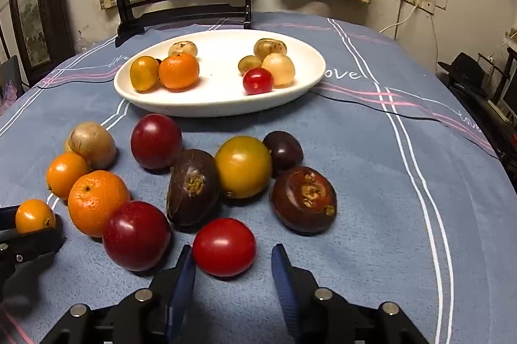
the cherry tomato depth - 10cm
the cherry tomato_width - 3cm
